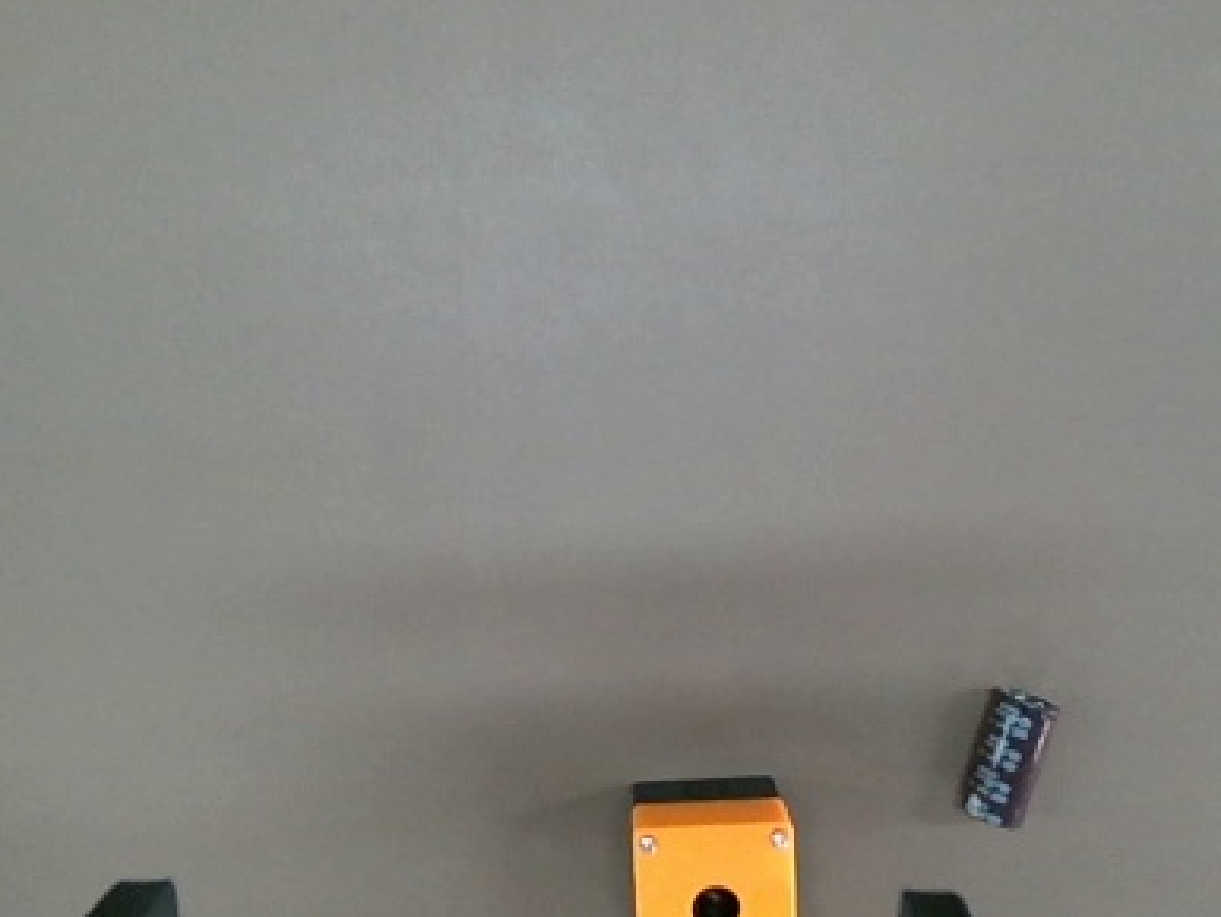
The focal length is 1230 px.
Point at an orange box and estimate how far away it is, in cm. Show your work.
Position in the image: (710, 836)
Endpoints: (634, 888), (795, 884)
Apparent size = √((795 − 634)² + (888 − 884)²) = 161 px
True size ≈ 7.2 cm
Distance from the camera = focal length × true size ÷ apparent size = 1230 × 7.2 ÷ 161 = 55.0 cm
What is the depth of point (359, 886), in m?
0.609
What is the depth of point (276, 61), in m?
0.569
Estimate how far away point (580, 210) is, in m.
0.578
